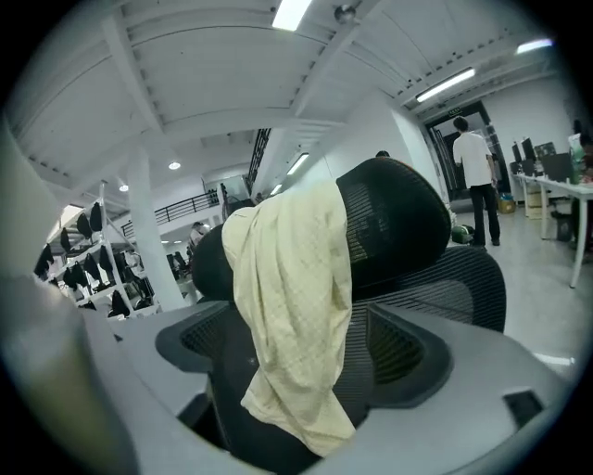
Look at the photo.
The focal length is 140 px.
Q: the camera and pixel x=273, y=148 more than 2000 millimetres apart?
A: yes
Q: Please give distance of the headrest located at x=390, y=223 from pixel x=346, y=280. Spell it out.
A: seventy-three millimetres
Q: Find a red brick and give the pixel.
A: no red brick visible
